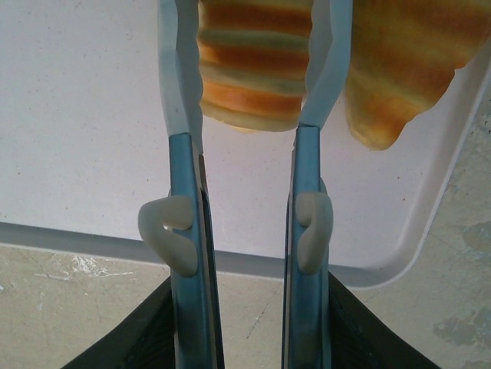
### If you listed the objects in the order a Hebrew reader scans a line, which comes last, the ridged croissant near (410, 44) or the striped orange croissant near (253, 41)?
The striped orange croissant.

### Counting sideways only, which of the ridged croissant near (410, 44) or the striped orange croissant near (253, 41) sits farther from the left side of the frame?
The ridged croissant.

